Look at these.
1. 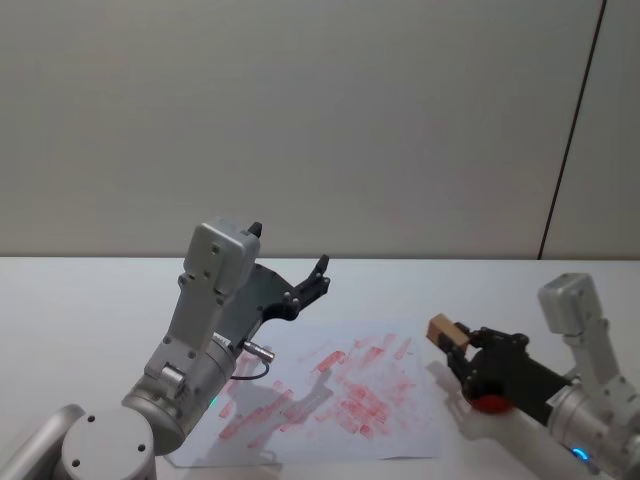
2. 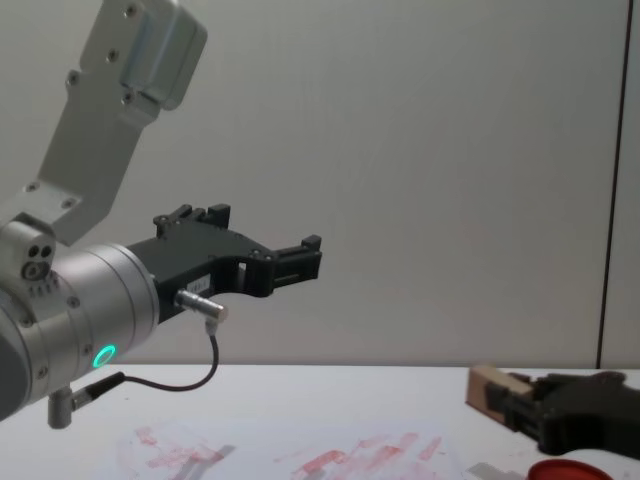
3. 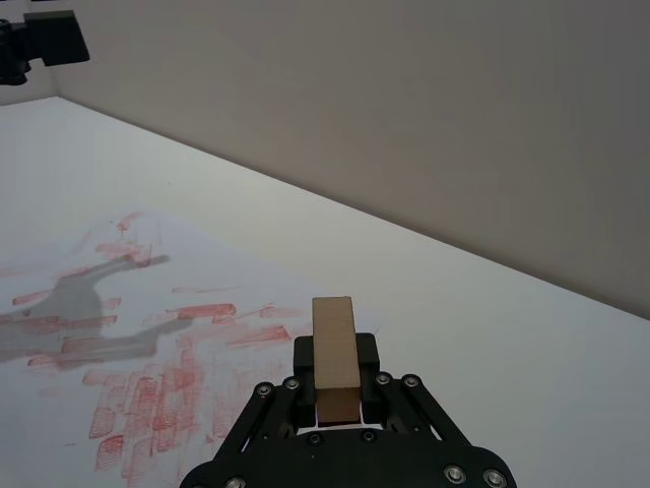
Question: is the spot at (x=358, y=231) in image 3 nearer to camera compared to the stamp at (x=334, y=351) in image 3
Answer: no

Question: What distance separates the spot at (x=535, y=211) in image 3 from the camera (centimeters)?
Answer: roughly 35.1 cm

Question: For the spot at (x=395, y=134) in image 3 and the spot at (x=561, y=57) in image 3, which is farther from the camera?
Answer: the spot at (x=395, y=134) in image 3

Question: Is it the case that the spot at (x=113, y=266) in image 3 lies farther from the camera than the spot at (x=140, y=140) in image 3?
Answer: no

